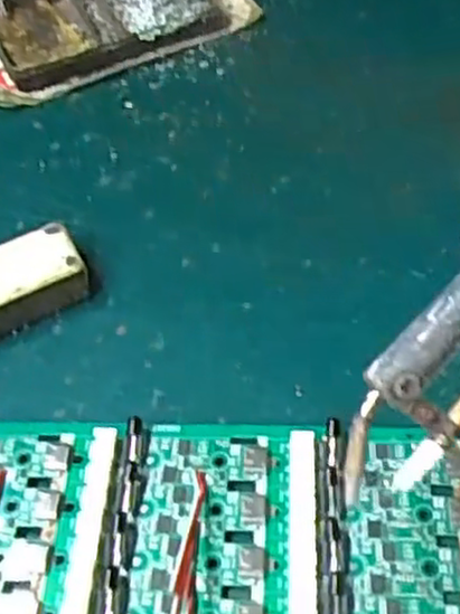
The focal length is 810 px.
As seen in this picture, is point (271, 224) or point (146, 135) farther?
point (146, 135)

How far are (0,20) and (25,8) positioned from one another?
0.020 metres

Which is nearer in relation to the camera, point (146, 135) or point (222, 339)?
point (222, 339)

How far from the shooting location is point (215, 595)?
0.240m

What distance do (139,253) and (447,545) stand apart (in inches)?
6.27

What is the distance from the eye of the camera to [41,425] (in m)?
0.277

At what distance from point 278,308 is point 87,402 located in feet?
0.251

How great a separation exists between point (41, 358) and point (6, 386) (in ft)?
0.052

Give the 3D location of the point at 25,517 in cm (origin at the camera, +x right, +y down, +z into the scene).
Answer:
(-6.2, 6.4, 25.7)

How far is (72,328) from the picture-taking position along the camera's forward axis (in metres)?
0.305

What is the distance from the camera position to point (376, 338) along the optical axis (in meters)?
0.289

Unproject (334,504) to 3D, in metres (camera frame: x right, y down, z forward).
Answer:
(0.032, 0.060, 0.253)

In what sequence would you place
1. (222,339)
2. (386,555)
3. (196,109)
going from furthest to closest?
(196,109) > (222,339) > (386,555)

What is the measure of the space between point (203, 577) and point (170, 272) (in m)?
0.121

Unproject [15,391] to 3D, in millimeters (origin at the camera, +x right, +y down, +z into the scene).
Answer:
(-74, 29, 288)

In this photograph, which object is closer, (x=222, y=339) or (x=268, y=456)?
(x=268, y=456)

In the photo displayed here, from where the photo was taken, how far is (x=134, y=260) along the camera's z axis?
32.5cm

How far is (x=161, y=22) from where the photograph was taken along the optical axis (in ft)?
1.292

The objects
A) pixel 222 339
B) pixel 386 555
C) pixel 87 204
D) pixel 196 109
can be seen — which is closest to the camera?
pixel 386 555

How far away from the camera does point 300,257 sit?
0.318m

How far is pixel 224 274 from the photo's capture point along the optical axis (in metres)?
0.316

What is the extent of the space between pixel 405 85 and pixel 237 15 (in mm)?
99

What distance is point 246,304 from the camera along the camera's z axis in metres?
0.307
